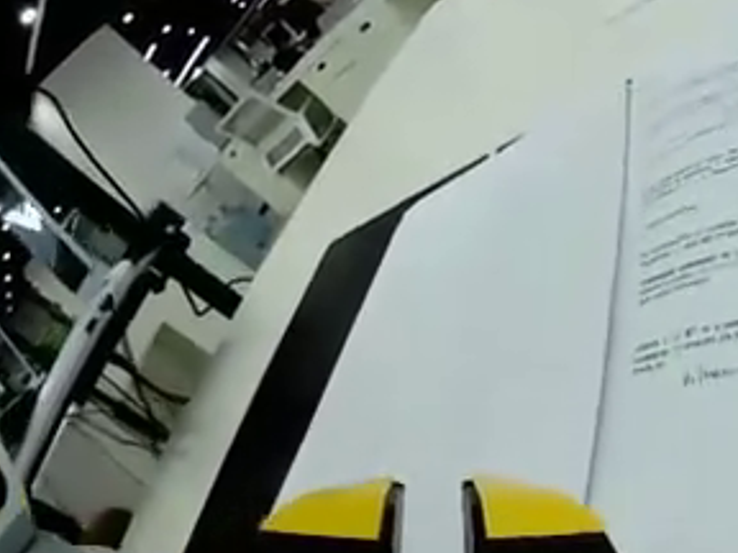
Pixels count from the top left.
> Distance of the spot at pixel (11, 144) relative to the spot at pixel (324, 134), in m? Roughly is fine. Digits only.
2.82
> The spot at pixel (457, 480) from the spot at pixel (55, 131), distance, in m? Roughly is fine. Digits only.
5.06
> Which lies at a shorter distance from the camera: the spot at pixel (457, 480) or the spot at pixel (55, 131)?
spot at pixel (457, 480)
> Report the depth value at the spot at pixel (324, 134). Answer in m. Roughly is fine. Digits only.
3.15
> What's the camera depth reading for the spot at pixel (172, 29), in m? Roughly is fine. Digits only.
4.95
> Tell me how far into the scene the spot at pixel (618, 334) sits, measured from the camera. Answer in m. Roughly is fine. Digits only.
0.16
> Say the depth of the spot at pixel (283, 372). Answer in m. Roughly is fine. Digits only.
0.38
